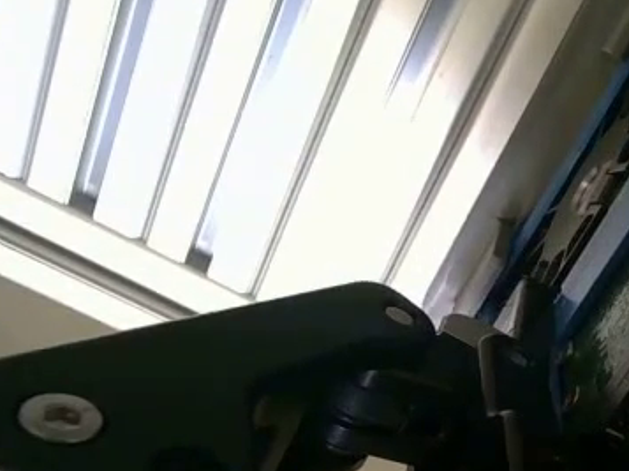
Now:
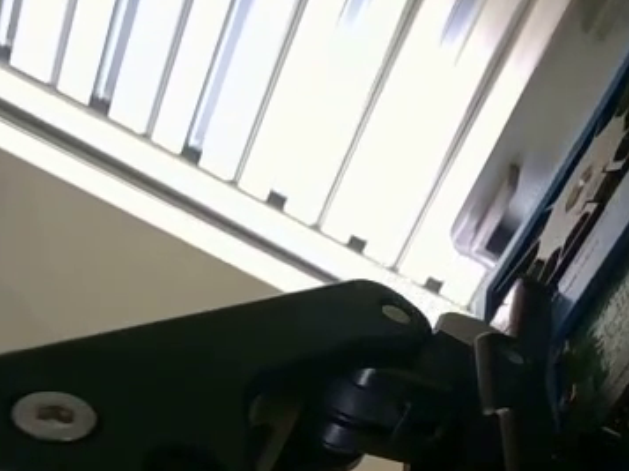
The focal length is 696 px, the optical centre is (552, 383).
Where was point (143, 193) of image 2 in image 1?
[24, 254]
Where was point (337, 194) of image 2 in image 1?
[276, 257]
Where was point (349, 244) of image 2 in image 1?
hidden
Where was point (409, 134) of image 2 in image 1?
[368, 181]
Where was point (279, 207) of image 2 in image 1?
[202, 272]
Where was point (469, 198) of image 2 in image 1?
[448, 262]
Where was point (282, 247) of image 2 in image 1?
hidden
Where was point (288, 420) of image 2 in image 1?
on the gripper
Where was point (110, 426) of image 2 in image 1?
on the gripper
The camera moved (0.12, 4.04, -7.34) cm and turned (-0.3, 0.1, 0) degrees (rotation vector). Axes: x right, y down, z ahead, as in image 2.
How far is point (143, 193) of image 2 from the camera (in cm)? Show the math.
In image 1: (24, 254)
Lens distortion: small
With the camera's turn undone = (24, 254) rotated by (0.3, -0.1, 0) degrees = (22, 250)
Parallax in x = 22 - 143 = -121 px
Pixels from centre = 22 - 552 = -530 px
Depth = (focal length * move right - pixels from centre * move ahead) / parallax = (696 * 0.12 - (-530) * (-7.34)) / (-121) = (83.52 - 3890.2) / (-121) = -3806.68 / (-121) = 31.5 cm
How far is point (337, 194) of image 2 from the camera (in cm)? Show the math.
In image 1: (276, 257)
Lens distortion: small
With the camera's turn undone = (276, 257) rotated by (0.3, -0.1, 0) degrees = (274, 253)
Parallax in x = 274 - 337 = -63 px
Pixels from centre = 274 - 552 = -278 px
Depth = (focal length * move right - pixels from centre * move ahead) / parallax = (696 * 0.12 - (-278) * (-7.34)) / (-63) = (83.52 - 2040.52) / (-63) = -1957 / (-63) = 31.1 cm
